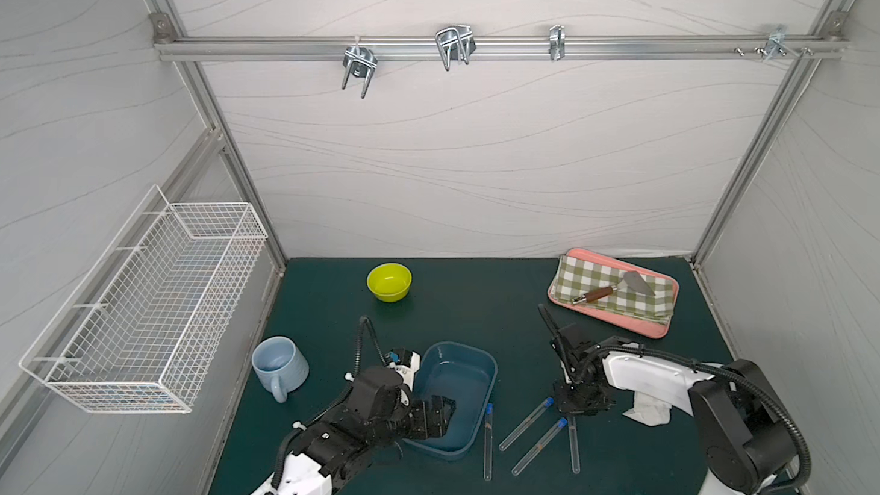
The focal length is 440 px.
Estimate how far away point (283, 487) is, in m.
0.514
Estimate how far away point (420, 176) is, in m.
1.092
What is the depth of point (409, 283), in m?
1.135
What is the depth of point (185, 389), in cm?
59.6
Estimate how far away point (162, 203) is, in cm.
76.7
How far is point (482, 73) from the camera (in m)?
0.878
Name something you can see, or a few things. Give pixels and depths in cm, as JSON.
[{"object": "metal U-bolt hook", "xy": [360, 61], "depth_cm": 81.8}, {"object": "small metal ring hook", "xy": [557, 49], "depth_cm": 79.3}, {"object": "green checkered cloth", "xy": [572, 278], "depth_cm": 119.0}, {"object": "aluminium top rail", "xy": [164, 49], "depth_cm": 78.8}, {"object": "metal clamp hook", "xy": [453, 43], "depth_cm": 78.4}, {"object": "yellow-green plastic bowl", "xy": [388, 282], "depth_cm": 114.6}]
